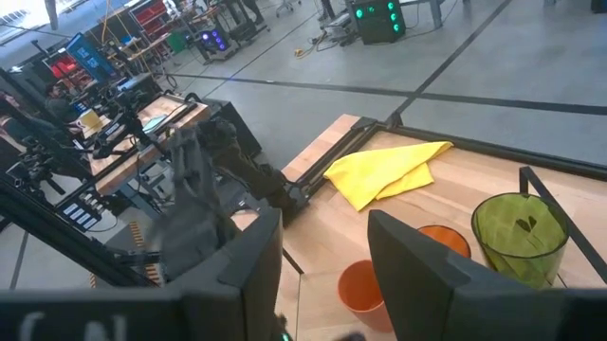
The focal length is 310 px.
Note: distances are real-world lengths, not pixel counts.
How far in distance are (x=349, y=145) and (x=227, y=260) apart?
0.877 meters

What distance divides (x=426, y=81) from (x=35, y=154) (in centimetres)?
288.8

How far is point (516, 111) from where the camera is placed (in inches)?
78.08

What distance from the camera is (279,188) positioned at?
2.576ft

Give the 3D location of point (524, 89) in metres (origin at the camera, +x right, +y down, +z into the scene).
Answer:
(1.510, -0.552, 2.091)

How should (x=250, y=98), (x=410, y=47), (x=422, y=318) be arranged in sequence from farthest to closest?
(x=250, y=98) → (x=410, y=47) → (x=422, y=318)

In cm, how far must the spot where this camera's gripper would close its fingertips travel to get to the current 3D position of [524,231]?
37.9

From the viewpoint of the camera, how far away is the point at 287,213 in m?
0.820

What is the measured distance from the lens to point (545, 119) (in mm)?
1827

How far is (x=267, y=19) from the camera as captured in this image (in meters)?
6.360

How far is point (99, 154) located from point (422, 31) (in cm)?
340.2

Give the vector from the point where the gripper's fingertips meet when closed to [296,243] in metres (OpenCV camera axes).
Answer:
(-0.025, 0.157, 0.640)

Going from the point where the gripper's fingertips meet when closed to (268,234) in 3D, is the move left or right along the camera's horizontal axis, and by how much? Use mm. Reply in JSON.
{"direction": "left", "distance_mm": 19}

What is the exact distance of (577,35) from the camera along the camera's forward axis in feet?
7.380

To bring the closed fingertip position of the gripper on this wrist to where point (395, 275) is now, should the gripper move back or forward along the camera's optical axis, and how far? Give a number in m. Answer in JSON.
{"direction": "back", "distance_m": 0.023}

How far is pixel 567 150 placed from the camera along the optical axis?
63.72 inches

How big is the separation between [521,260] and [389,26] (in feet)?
12.730

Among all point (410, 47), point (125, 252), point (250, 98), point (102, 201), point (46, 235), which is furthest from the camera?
point (250, 98)

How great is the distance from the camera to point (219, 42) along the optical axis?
5769mm

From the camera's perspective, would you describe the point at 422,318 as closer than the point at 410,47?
Yes

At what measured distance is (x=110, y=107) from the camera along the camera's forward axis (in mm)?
1925

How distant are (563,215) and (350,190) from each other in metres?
0.475

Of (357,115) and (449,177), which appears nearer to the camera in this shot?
(449,177)

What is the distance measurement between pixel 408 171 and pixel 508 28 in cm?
284.1

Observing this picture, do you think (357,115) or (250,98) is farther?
(250,98)

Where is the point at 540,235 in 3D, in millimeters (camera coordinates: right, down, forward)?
(285, 78, 369)

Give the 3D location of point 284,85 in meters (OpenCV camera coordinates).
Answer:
(-0.244, -1.129, 4.135)
